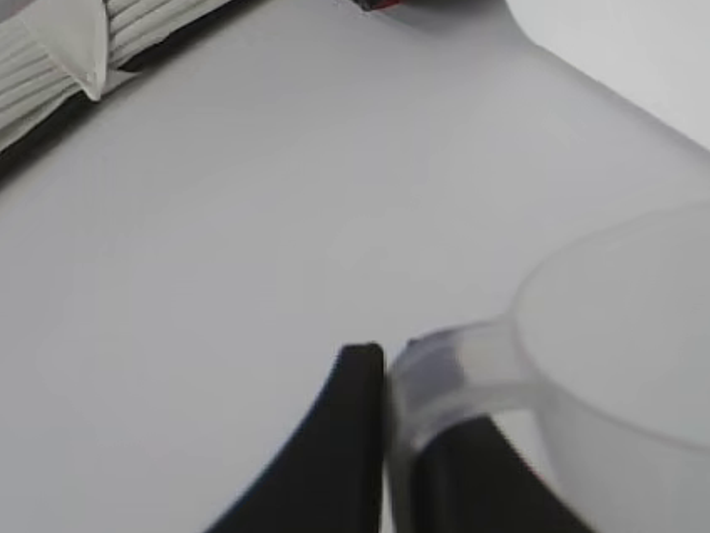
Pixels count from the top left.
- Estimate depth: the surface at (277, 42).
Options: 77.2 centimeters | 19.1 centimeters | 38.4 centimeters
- 77.2 centimeters
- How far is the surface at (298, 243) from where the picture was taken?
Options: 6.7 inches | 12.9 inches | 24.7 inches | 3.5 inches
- 24.7 inches
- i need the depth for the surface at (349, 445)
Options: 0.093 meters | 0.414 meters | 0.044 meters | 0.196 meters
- 0.093 meters
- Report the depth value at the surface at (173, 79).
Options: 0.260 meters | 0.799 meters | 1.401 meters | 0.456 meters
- 0.799 meters
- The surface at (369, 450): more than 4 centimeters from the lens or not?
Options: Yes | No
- Yes
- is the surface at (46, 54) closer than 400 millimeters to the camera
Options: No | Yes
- No
